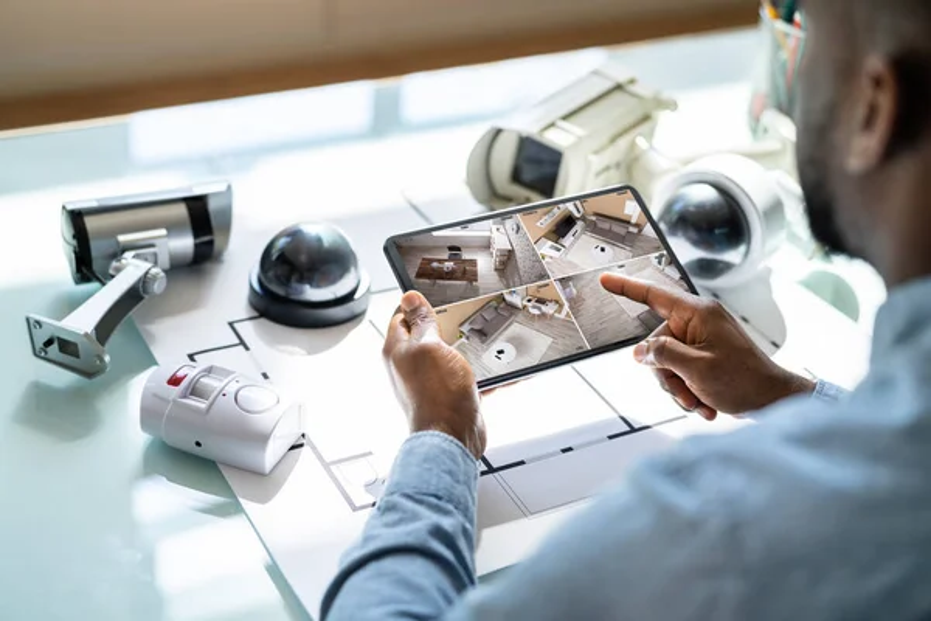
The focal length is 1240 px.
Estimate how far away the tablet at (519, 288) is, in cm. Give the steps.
Opposite edges: (403, 292), (653, 217)
Actual size ≈ 23.5 cm
Size in the image = √((653 − 403)² + (292 − 217)²) = 261 px
Depth = focal length × actual size / size in the image = 1240 × 23.5 / 261 = 111.6 cm
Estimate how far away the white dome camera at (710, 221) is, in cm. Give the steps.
Opposite edges: (694, 162), (754, 275)
Actual size ≈ 13.0 cm
Size in the image = √((754 − 694)² + (275 − 162)²) = 128 px
Depth = focal length × actual size / size in the image = 1240 × 13.0 / 128 = 125.9 cm
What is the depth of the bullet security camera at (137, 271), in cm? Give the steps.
Opposite edges: (225, 183), (47, 362)
Actual size ≈ 24.3 cm
Size in the image = √((225 − 47)² + (362 − 183)²) = 252 px
Depth = focal length × actual size / size in the image = 1240 × 24.3 / 252 = 119.6 cm
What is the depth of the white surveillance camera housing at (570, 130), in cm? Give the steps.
Opposite edges: (478, 203), (668, 97)
Actual size ≈ 24.2 cm
Size in the image = √((668 − 478)² + (203 − 97)²) = 218 px
Depth = focal length × actual size / size in the image = 1240 × 24.2 / 218 = 137.7 cm
